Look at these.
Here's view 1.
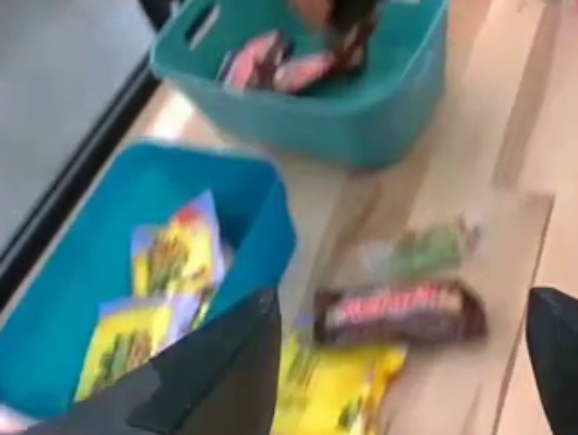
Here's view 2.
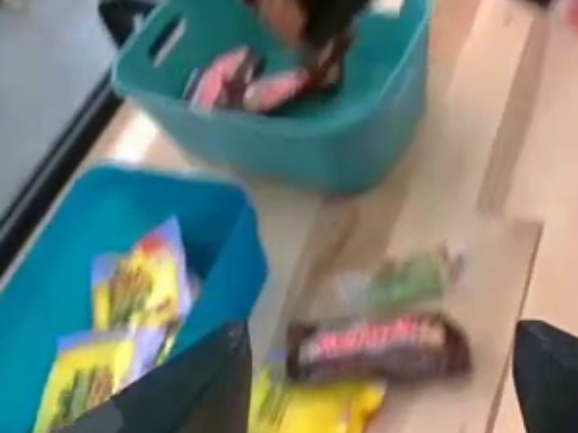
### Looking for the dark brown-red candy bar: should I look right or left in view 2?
Right.

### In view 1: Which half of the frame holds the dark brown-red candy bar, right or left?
Right.

